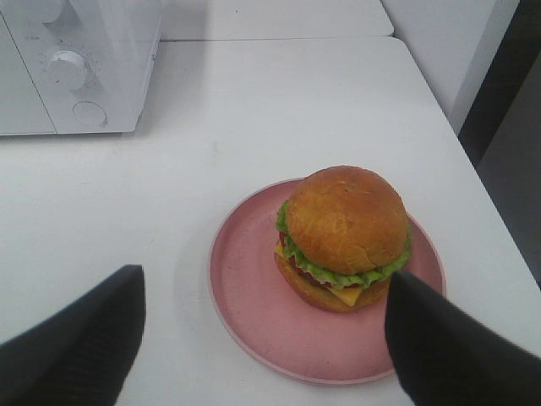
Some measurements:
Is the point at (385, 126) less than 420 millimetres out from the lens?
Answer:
nope
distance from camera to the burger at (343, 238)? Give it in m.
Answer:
0.315 metres
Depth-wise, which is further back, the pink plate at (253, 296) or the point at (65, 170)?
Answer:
the point at (65, 170)
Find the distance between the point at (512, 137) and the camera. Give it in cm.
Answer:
98.9 centimetres
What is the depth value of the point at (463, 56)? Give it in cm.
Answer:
53.1 centimetres
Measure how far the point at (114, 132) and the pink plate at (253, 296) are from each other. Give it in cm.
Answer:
27.6 centimetres
